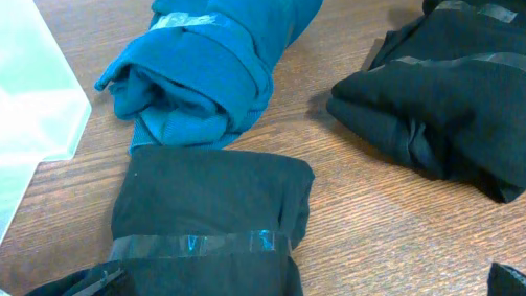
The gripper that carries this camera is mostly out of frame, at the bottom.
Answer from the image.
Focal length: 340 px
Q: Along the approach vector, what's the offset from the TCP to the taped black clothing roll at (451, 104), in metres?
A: About 0.135 metres along the axis.
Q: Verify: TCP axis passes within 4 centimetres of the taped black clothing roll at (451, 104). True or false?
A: False
